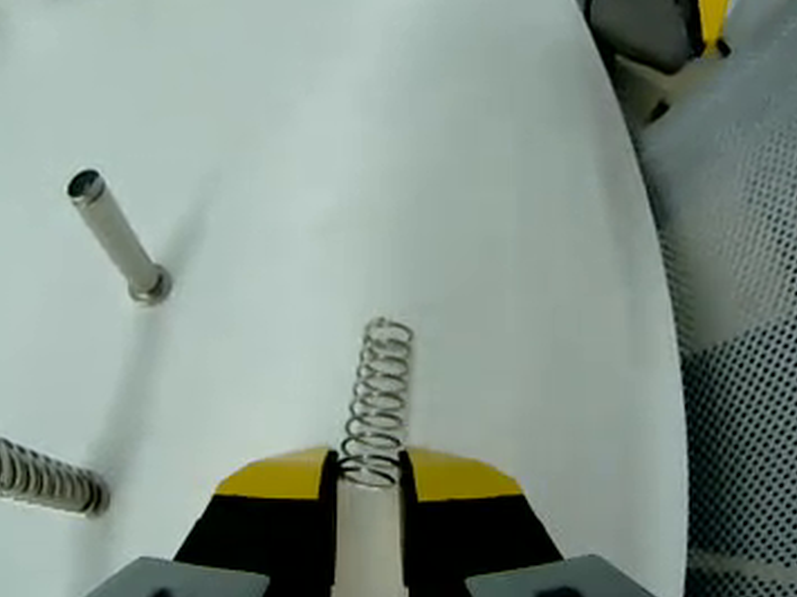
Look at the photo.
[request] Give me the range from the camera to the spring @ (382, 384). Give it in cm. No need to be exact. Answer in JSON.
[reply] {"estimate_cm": 15}
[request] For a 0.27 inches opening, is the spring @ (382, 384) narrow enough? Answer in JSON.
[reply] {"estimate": false}
